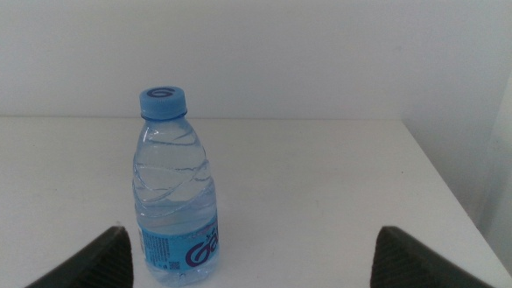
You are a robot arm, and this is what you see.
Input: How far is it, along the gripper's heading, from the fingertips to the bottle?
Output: 15.7 cm
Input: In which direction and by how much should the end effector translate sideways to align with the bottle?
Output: left 4.7 cm
